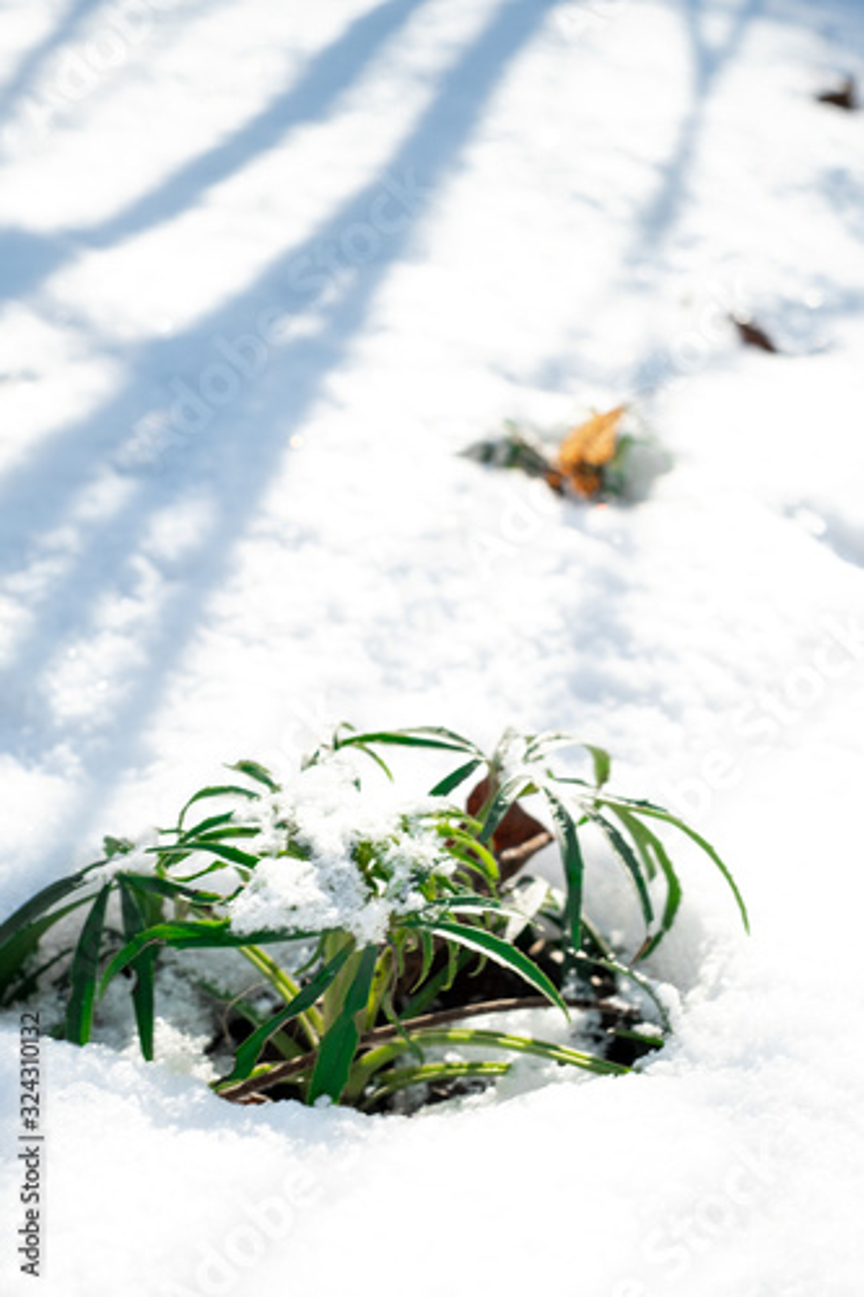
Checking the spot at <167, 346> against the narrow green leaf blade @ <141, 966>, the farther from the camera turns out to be the spot at <167, 346>.
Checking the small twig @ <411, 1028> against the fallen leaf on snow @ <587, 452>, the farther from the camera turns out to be the fallen leaf on snow.
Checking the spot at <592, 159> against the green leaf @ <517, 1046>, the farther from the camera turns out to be the spot at <592, 159>.
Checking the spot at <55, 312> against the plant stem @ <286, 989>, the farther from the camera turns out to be the spot at <55, 312>.
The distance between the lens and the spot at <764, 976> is 81.1 centimeters.
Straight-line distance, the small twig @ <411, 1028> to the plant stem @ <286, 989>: 5.7 centimeters.
